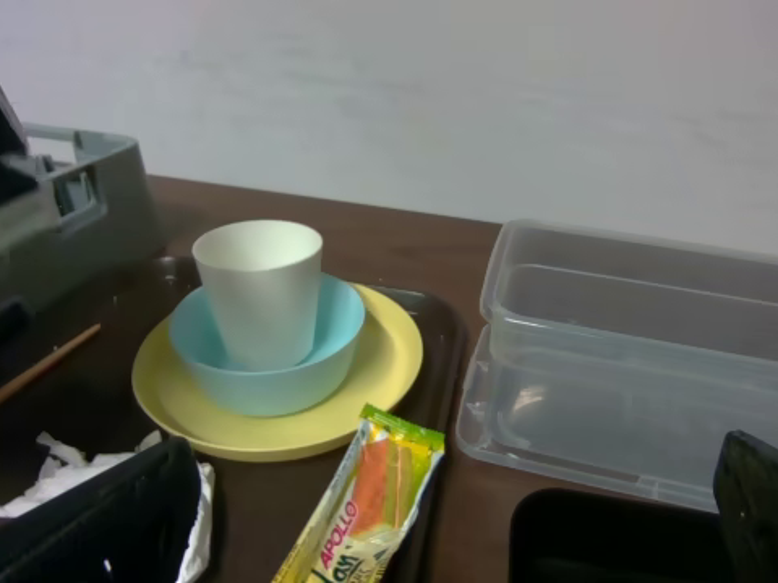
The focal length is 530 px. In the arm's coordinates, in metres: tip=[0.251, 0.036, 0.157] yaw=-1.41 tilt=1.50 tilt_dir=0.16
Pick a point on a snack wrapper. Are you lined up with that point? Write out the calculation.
Snack wrapper: at (362, 519)
Where the gripper would land if it went straight down: below the image
Gap right in the image ≈ -0.032 m
Gap up in the image ≈ 0.099 m
Image right, in the arm's axes = (cos(yaw), sin(yaw)) = (cos(-1.41), sin(-1.41)) = (0.160, -0.987)
Image up, in the arm's axes = (-sin(yaw), cos(yaw)) = (0.987, 0.160)
Move = gap right * image right + gap up * image up = -0.032 * (0.160, -0.987) + 0.099 * (0.987, 0.160) = (0.093, 0.047) m
Target = tip + move = (0.251, 0.036) + (0.093, 0.047) = (0.344, 0.083) m
Distance to move = sqrt(0.093^2 + 0.047^2) = 0.104 m
Lined up (within 0.02 m)? 0.104 >= 0.02, so no
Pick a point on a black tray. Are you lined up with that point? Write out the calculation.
Black tray: at (78, 405)
Where the gripper would land if it went straight down: below the image
Gap right in the image ≈ -0.217 m
Gap up in the image ≈ 0.175 m
Image right, in the arm's axes = (cos(yaw), sin(yaw)) = (cos(-1.41), sin(-1.41)) = (0.160, -0.987)
Image up, in the arm's axes = (-sin(yaw), cos(yaw)) = (0.987, 0.160)
Move = gap right * image right + gap up * image up = -0.217 * (0.160, -0.987) + 0.175 * (0.987, 0.160) = (0.138, 0.242) m
Target = tip + move = (0.251, 0.036) + (0.138, 0.242) = (0.389, 0.278) m
Distance to move = sqrt(0.138^2 + 0.242^2) = 0.279 m
Lined up (within 0.02 m)? 0.279 >= 0.02, so no
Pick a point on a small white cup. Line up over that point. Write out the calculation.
Small white cup: at (258, 256)
Where the gripper would land if it went straight down: below the image
Gap right in the image ≈ -0.118 m
Gap up in the image ≈ 0.240 m
Image right, in the arm's axes = (cos(yaw), sin(yaw)) = (cos(-1.41), sin(-1.41)) = (0.160, -0.987)
Image up, in the arm's axes = (-sin(yaw), cos(yaw)) = (0.987, 0.160)
Move = gap right * image right + gap up * image up = -0.118 * (0.160, -0.987) + 0.240 * (0.987, 0.160) = (0.218, 0.155) m
Target = tip + move = (0.251, 0.036) + (0.218, 0.155) = (0.469, 0.191) m
Distance to move = sqrt(0.218^2 + 0.155^2) = 0.267 m
Already lined up (within 0.02 m)? 0.267 >= 0.02, so no
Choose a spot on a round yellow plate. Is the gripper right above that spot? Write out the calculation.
Round yellow plate: at (229, 436)
Where the gripper would land if it went straight down: below the image
Gap right in the image ≈ -0.118 m
Gap up in the image ≈ 0.156 m
Image right, in the arm's axes = (cos(yaw), sin(yaw)) = (cos(-1.41), sin(-1.41)) = (0.160, -0.987)
Image up, in the arm's axes = (-sin(yaw), cos(yaw)) = (0.987, 0.160)
Move = gap right * image right + gap up * image up = -0.118 * (0.160, -0.987) + 0.156 * (0.987, 0.160) = (0.135, 0.141) m
Target = tip + move = (0.251, 0.036) + (0.135, 0.141) = (0.386, 0.177) m
Distance to move = sqrt(0.135^2 + 0.141^2) = 0.195 m
Lined up (within 0.02 m)? 0.195 >= 0.02, so no
